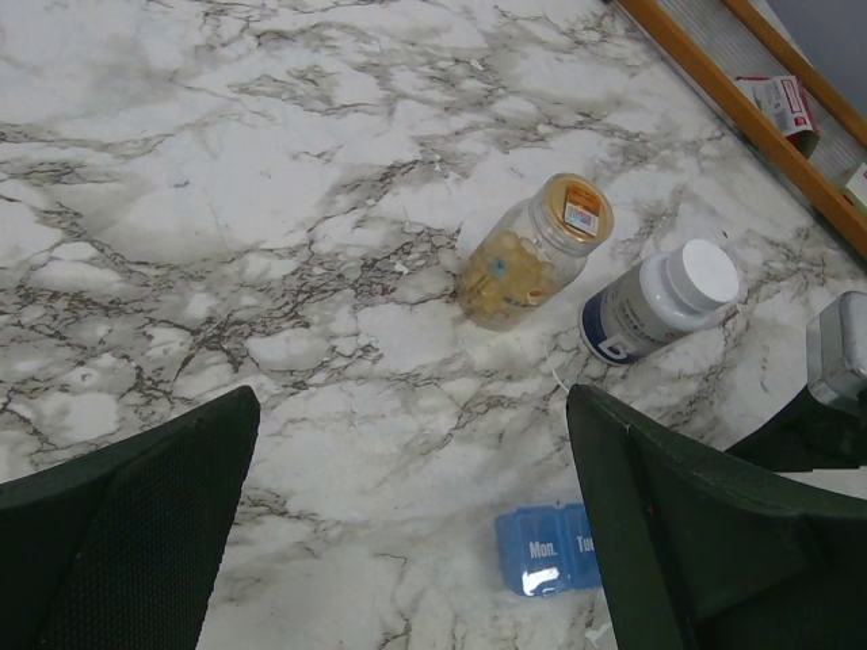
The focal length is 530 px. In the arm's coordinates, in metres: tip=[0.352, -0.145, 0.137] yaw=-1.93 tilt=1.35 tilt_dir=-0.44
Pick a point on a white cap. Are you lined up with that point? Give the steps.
White cap: pixel (702, 274)
Where the gripper would land, going straight down: (329, 479)
Error right in the picture ≈ 0.169 m
Error up in the picture ≈ 0.100 m
Picture right, in the arm's axes = (cos(yaw), sin(yaw)) = (cos(-1.93), sin(-1.93)) = (-0.352, -0.936)
Picture up, in the arm's axes = (-sin(yaw), cos(yaw)) = (0.936, -0.352)
Move = error right * picture right + error up * picture up = 0.169 * (-0.352, -0.936) + 0.100 * (0.936, -0.352) = (0.034, -0.193) m
New position = tip + move = (0.352, -0.145) + (0.034, -0.193) = (0.386, -0.338) m
Length of the move = sqrt(0.034^2 + (-0.193)^2) = 0.196 m
Lined up (within 0.02 m)? 0.196 >= 0.02, so no
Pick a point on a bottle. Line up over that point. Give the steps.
Bottle: pixel (667, 297)
Where the gripper would land, going straight down: (329, 479)
Error right in the picture ≈ 0.160 m
Error up in the picture ≈ 0.094 m
Picture right, in the arm's axes = (cos(yaw), sin(yaw)) = (cos(-1.93), sin(-1.93)) = (-0.352, -0.936)
Picture up, in the arm's axes = (-sin(yaw), cos(yaw)) = (0.936, -0.352)
Move = error right * picture right + error up * picture up = 0.160 * (-0.352, -0.936) + 0.094 * (0.936, -0.352) = (0.032, -0.183) m
New position = tip + move = (0.352, -0.145) + (0.032, -0.183) = (0.384, -0.328) m
Length of the move = sqrt(0.032^2 + (-0.183)^2) = 0.186 m
Already lined up (within 0.02 m)? 0.186 >= 0.02, so no
